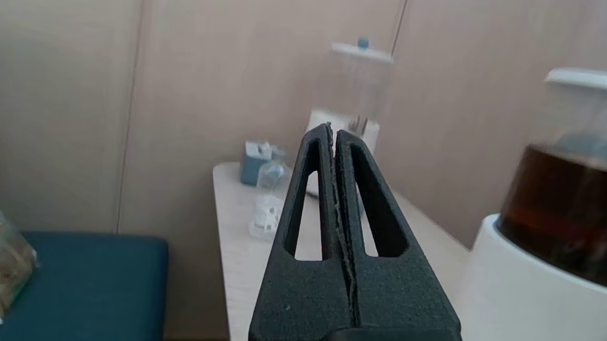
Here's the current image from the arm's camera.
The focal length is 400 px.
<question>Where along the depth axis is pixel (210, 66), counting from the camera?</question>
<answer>It's about 123.0 cm away.</answer>
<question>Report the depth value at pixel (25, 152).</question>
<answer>It's roughly 115.7 cm from the lens.</answer>
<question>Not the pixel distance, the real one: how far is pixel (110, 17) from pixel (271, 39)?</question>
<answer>47.0 cm or so.</answer>
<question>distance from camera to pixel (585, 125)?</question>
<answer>The camera is 44.1 cm from pixel (585, 125).</answer>
